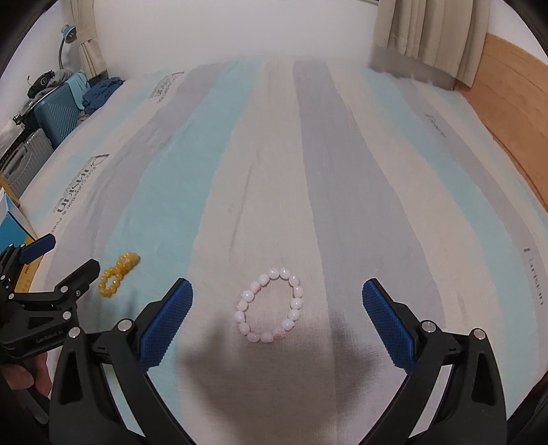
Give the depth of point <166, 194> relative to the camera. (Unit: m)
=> 0.295 m.
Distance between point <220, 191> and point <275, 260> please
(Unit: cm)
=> 13.7 cm.
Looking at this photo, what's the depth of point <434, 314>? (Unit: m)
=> 0.186 m.
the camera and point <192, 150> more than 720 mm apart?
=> No.
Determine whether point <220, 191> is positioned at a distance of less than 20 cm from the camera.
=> No.
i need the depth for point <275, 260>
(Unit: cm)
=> 23.1 cm.
